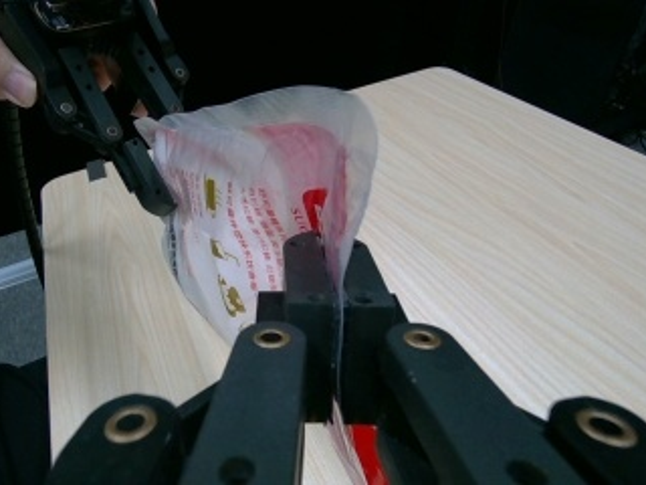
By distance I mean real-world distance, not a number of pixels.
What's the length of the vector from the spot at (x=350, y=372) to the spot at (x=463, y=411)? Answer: Roughly 26 millimetres.
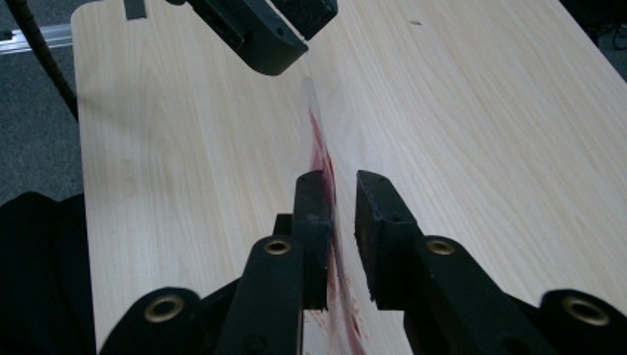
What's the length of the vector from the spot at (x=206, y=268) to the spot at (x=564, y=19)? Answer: Roughly 518 millimetres.
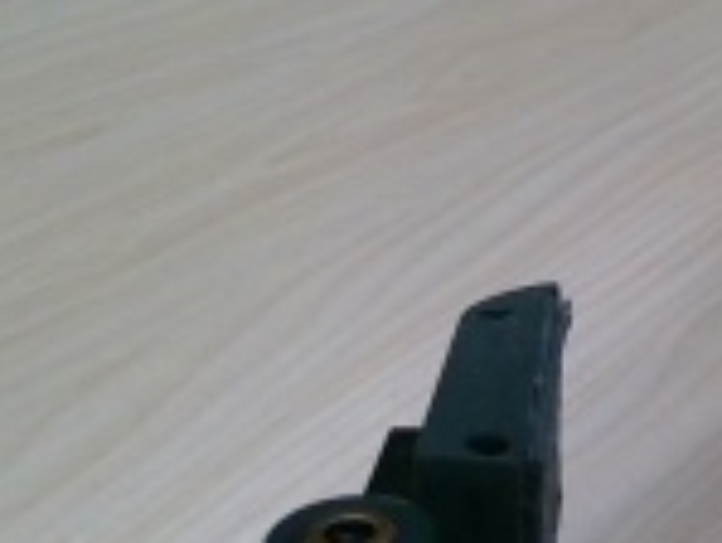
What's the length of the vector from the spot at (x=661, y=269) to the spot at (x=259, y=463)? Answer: Roughly 160 millimetres.
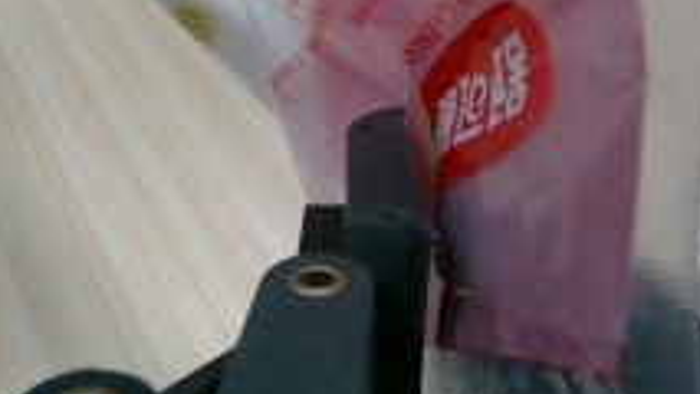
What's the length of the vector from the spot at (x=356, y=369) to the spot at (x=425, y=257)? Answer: Roughly 24 millimetres.
